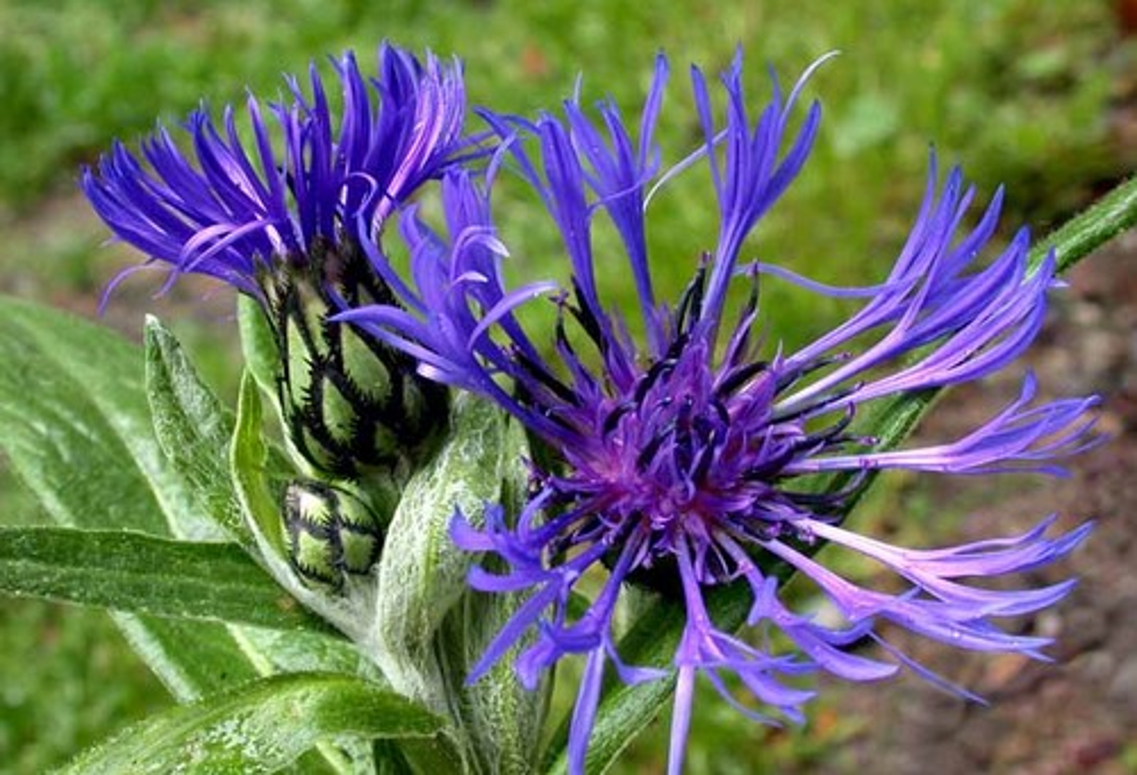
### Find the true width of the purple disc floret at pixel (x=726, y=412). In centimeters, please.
Close to 6.0 centimeters.

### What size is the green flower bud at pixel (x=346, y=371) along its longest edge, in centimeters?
close to 1.9 centimeters

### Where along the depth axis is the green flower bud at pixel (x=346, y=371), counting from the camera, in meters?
It's about 0.198 meters away.

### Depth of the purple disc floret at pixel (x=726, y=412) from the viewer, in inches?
I'd say 8.0 inches.

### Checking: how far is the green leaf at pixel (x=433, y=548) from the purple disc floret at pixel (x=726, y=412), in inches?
I'd say 1.1 inches.

